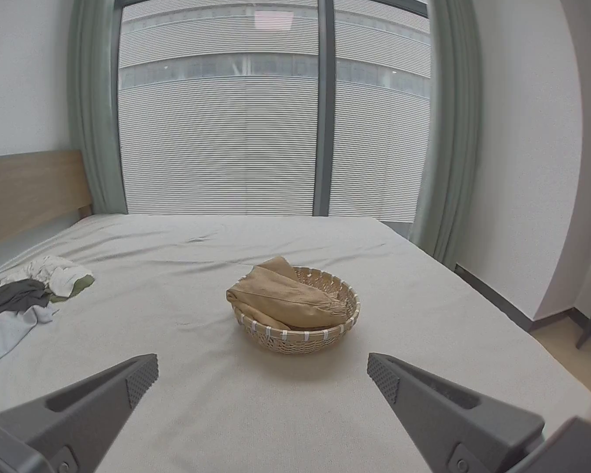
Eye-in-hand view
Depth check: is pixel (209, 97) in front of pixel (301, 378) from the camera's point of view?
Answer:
Nope
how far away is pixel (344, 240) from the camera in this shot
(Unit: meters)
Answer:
1.04 meters
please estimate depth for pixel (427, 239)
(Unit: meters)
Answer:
1.51 meters
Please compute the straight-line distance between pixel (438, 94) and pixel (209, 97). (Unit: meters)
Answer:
1.47 meters
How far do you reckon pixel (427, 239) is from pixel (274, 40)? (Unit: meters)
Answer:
1.66 meters
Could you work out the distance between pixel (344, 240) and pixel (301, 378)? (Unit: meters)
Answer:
0.75 meters
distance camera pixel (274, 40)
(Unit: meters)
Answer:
1.17 meters
